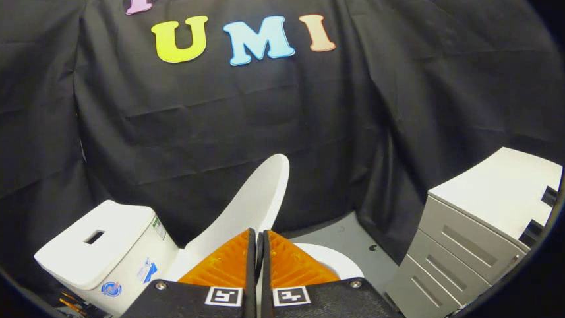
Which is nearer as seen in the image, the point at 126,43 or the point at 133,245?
the point at 133,245

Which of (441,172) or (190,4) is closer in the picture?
(441,172)

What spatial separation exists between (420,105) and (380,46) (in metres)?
0.424

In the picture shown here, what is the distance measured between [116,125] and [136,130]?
0.132 m

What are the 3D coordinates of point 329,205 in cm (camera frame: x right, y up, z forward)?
(30.5, -34.2, 133.1)

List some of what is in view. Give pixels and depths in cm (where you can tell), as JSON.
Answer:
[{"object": "boxy cistern", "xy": [98, 247], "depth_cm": 28.4}, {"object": "seat", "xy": [335, 260]}, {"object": "grey drawer cabinet", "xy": [454, 253]}]

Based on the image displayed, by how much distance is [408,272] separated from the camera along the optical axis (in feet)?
1.620

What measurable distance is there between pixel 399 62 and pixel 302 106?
1.973 ft

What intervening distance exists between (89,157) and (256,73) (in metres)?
1.054

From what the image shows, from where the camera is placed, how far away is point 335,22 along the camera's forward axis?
1079 millimetres

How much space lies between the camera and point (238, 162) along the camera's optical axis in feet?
3.692

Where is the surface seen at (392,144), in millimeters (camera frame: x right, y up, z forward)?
(596, 78, 1059)

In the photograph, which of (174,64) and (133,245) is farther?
(174,64)

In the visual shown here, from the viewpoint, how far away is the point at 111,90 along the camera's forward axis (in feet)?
2.710

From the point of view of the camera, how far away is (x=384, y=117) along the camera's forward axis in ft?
3.538

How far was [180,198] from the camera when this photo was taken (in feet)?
3.533

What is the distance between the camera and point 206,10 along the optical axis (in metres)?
0.926

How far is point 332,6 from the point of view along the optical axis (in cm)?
105.5
